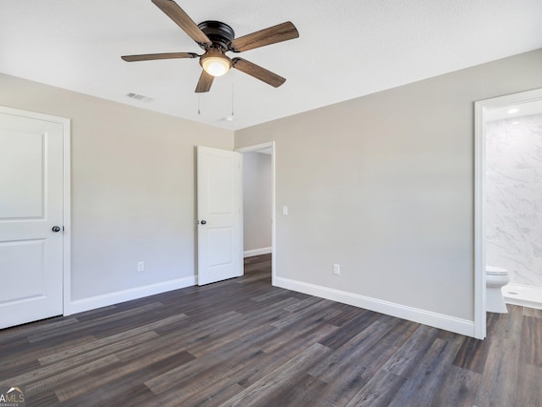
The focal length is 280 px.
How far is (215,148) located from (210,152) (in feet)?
0.79

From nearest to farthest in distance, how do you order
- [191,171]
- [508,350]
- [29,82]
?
[508,350] < [29,82] < [191,171]

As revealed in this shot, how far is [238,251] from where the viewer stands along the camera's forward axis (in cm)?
465

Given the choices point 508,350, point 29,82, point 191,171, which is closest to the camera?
point 508,350

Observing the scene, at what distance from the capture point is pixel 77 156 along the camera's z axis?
312 centimetres

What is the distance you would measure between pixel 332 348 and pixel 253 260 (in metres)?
3.69

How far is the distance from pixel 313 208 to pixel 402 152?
1.27m

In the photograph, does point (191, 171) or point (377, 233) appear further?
point (191, 171)

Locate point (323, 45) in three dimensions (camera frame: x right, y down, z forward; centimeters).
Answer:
(41, -125, 221)

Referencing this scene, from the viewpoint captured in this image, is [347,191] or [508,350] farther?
[347,191]

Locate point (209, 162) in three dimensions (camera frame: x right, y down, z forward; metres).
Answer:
(-0.94, -0.62, 4.23)

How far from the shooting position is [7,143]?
270cm

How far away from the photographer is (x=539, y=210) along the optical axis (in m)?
3.65

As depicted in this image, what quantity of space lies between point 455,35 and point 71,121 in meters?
3.73

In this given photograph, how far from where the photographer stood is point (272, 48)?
2.24 meters

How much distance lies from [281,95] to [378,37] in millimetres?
1331

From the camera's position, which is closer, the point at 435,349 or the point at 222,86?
the point at 435,349

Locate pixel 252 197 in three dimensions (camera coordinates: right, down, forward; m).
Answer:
(-0.43, -0.14, 6.58)

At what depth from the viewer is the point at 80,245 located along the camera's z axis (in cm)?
313

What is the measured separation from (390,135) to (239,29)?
1.94 metres

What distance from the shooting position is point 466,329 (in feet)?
8.52

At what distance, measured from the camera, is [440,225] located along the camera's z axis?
2.77 m

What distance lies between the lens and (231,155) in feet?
14.9
